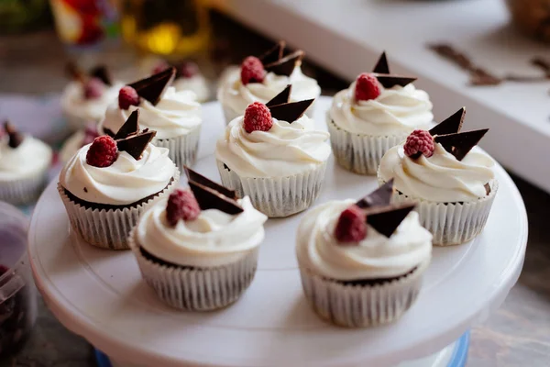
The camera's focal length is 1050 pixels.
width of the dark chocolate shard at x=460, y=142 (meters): 0.014
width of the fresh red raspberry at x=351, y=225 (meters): 0.015
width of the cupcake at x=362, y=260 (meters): 0.071
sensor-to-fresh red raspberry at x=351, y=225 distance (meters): 0.535
